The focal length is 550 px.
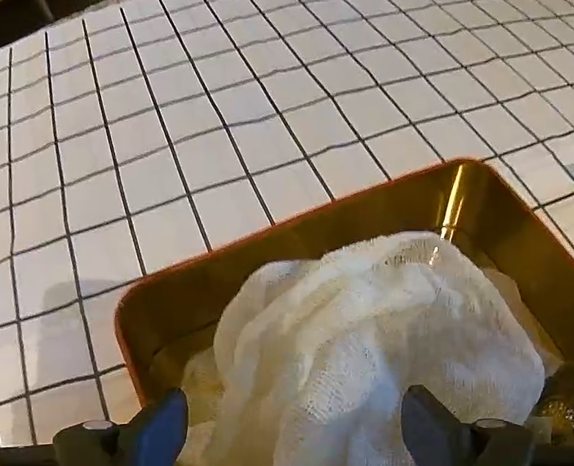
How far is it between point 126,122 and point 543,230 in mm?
280

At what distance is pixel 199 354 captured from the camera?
245mm

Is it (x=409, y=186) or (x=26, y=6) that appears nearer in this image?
(x=409, y=186)

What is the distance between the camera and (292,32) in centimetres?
43.3

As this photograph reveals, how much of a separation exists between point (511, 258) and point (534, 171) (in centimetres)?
10.5

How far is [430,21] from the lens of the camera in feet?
1.45

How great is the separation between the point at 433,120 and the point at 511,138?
2.14 inches

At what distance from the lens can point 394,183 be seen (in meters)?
0.24

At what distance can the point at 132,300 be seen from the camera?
0.21m

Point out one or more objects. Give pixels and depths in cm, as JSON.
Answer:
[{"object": "worktop", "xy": [227, 86], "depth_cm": 39.0}, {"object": "white tablecloth", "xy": [169, 159], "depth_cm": 34.5}, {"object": "gold-lined rectangular tin", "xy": [556, 247], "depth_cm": 21.5}]

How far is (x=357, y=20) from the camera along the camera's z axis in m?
0.44

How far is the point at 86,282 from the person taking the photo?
288 mm

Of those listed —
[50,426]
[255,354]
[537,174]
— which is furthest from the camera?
[537,174]

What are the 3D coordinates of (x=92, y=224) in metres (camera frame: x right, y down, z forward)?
(-0.116, -0.006, 0.314)

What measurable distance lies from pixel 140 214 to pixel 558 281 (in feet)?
0.75

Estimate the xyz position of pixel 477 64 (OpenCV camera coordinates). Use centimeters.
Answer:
(14.8, -13.3, 39.9)

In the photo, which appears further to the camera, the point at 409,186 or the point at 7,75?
the point at 7,75

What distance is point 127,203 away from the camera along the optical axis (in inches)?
12.72
